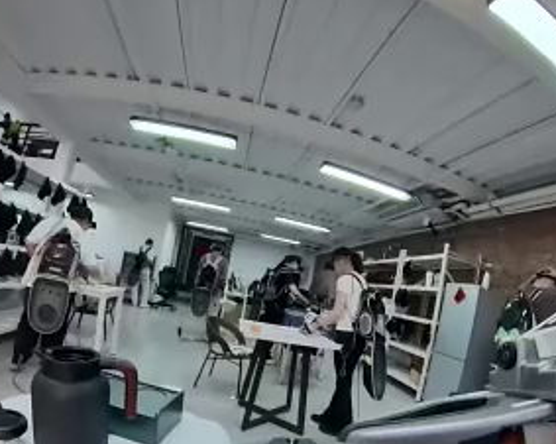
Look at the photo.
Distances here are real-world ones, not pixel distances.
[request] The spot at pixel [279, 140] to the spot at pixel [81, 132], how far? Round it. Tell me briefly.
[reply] About 2.9 m apart.
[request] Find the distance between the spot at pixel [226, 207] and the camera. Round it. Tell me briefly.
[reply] That's 4.8 m.
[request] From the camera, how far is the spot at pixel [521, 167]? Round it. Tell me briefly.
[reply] Close to 2.8 m.
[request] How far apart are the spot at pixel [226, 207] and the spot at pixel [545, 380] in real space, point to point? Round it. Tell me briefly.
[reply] Just about 4.8 m.
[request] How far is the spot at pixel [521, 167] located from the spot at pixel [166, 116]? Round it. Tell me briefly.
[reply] Close to 4.0 m.
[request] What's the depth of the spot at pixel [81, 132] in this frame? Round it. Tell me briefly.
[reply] The depth is 4.0 m.
